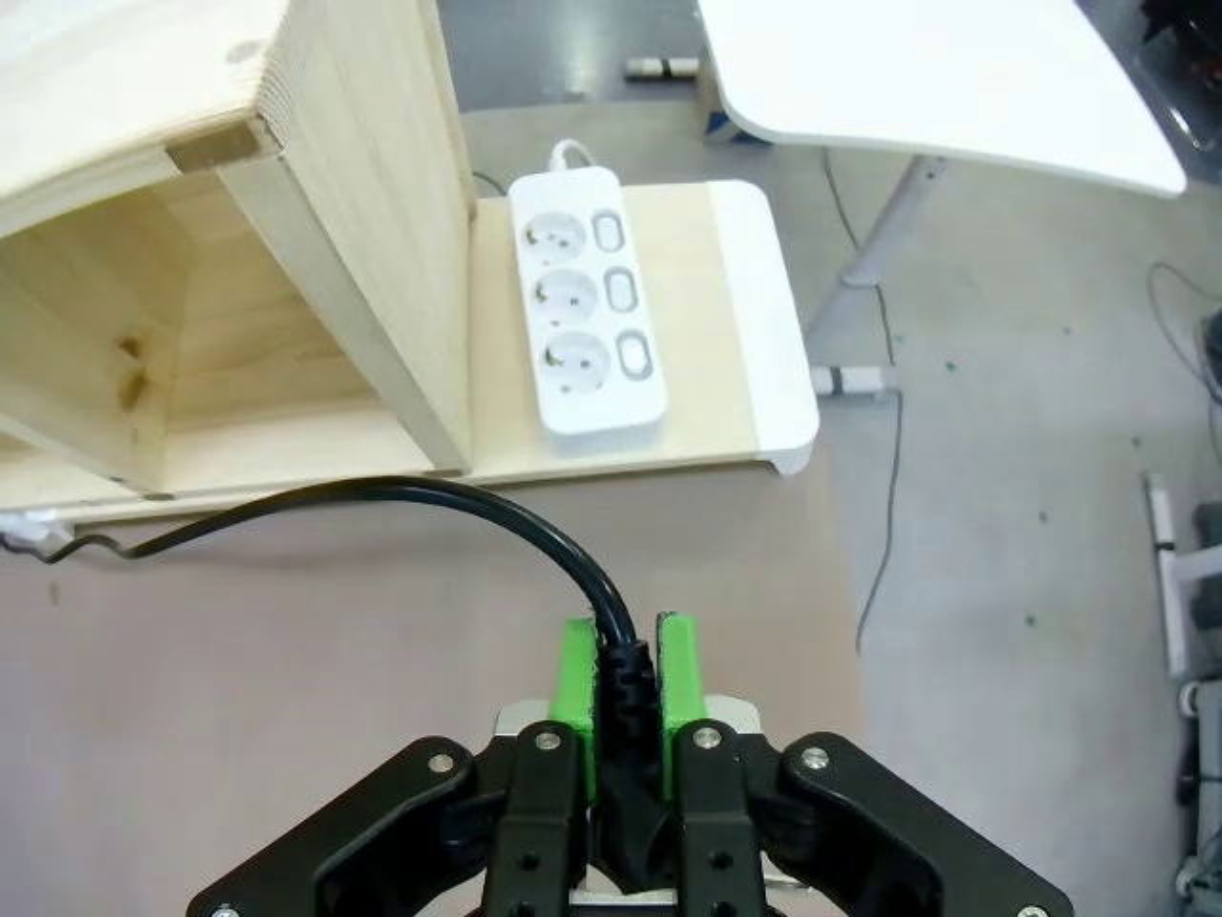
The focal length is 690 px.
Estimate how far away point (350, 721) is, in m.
0.397
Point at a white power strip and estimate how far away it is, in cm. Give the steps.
Position in the image: (600, 386)
Edge pixels: (526, 319), (646, 299)
Size in the image = √((646 − 526)² + (319 − 299)²) = 122 px
Real size ≈ 6.9 cm
Depth = focal length × real size ÷ size in the image = 690 × 6.9 ÷ 122 = 39.0 cm
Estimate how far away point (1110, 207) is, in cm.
164.0
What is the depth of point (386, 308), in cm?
21.9
